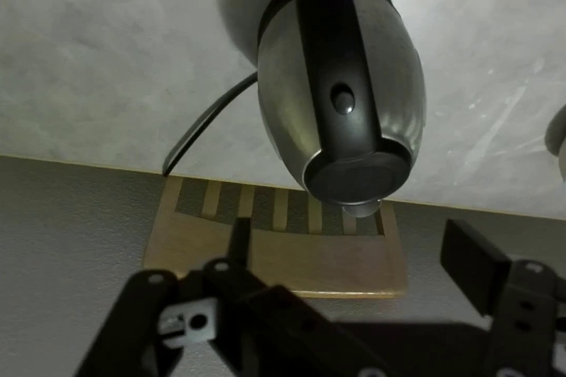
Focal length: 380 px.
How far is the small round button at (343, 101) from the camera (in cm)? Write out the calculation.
Physical size ~ 1.9 cm
Opposite edges: (338, 84), (347, 113)
Size in the image = sqrt((347 - 338)**2 + (113 - 84)**2) = 30 px
Depth = focal length * physical size / size in the image = 380 * 1.9 / 30 = 24.1 cm
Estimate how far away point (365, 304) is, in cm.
61.5
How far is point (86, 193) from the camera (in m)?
0.654
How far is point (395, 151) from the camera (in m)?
0.272
